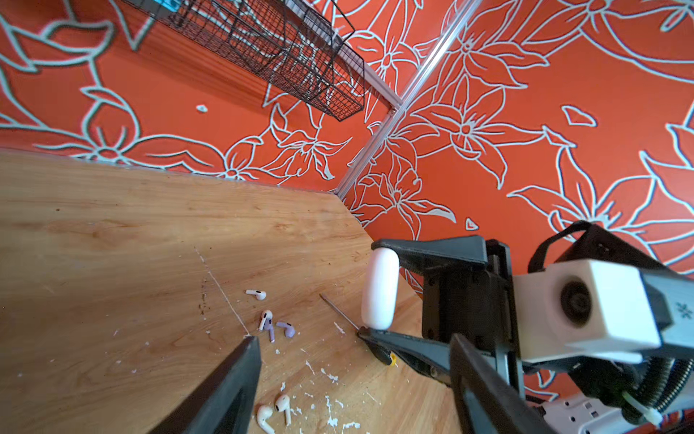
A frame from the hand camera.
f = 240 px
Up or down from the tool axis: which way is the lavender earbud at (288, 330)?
Down.

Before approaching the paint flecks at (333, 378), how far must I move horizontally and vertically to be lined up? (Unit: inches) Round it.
Left by 1 in, then down by 12 in.

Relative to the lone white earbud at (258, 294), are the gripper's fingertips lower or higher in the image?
Lower.

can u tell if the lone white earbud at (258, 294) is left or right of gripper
Left.

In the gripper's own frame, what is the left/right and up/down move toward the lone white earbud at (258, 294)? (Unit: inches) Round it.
Left by 6 in, then down by 8 in.

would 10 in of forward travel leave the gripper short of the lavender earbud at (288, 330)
No.

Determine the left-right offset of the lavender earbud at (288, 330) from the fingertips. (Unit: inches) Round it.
Left by 4 in.

